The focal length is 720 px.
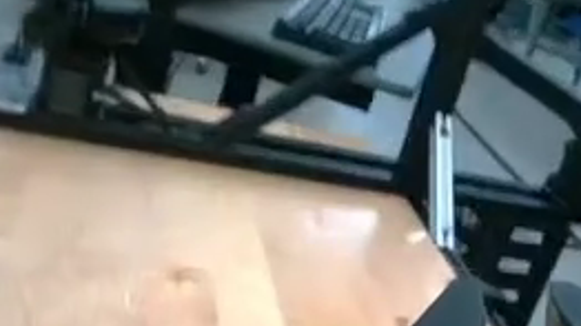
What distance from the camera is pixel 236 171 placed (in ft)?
2.587

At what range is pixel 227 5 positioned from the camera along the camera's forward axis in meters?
1.211

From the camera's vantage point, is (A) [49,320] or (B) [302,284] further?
(B) [302,284]

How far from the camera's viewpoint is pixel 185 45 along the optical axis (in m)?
1.118

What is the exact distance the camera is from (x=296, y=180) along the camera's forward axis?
2.652ft

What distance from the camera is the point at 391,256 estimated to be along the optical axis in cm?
69.1

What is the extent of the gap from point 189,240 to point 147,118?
22.6 centimetres

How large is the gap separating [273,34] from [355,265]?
21.52 inches

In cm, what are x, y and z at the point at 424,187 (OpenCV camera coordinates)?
(15.6, 2.8, 82.3)

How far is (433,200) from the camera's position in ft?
2.558

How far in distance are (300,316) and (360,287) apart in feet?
0.269

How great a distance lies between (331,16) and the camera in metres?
1.235

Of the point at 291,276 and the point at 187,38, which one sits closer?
the point at 291,276

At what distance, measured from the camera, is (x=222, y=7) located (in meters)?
1.194

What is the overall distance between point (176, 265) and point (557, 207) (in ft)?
1.736

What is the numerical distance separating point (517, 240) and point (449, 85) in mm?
241

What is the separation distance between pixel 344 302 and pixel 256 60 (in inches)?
23.10

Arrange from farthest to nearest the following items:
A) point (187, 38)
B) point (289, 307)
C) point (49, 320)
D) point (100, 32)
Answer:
point (187, 38)
point (100, 32)
point (289, 307)
point (49, 320)

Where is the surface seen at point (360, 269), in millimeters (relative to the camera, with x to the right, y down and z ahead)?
(64, 96, 651)

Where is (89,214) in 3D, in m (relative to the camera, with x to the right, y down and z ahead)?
(-0.157, 0.042, 0.630)

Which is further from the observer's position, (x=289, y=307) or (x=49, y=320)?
(x=289, y=307)

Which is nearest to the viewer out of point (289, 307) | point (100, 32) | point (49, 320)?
point (49, 320)

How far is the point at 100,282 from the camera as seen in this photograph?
541 millimetres
